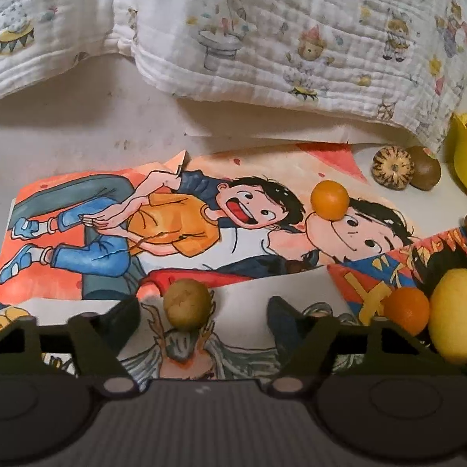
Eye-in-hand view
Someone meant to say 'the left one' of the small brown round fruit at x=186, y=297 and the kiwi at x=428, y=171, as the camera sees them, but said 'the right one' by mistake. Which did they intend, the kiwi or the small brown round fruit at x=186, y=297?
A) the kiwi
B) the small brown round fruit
B
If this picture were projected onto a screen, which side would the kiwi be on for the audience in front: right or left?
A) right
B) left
A
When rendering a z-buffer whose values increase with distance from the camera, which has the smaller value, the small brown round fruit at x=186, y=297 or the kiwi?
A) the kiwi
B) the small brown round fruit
B
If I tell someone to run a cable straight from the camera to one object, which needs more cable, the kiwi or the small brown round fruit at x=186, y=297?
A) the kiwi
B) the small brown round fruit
A
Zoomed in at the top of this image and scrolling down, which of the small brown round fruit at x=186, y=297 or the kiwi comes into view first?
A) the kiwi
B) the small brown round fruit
A
